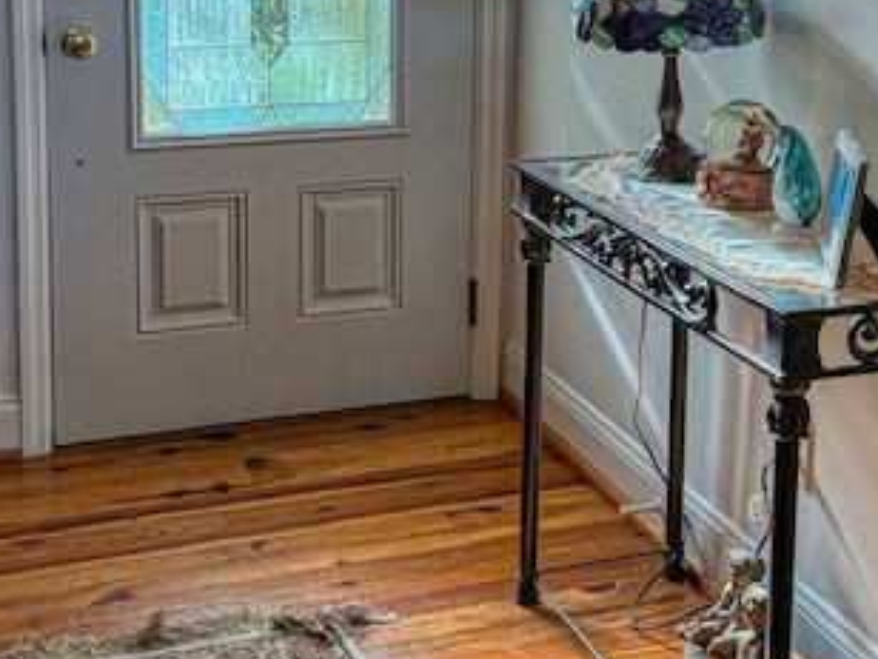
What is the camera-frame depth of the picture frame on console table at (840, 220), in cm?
218.8
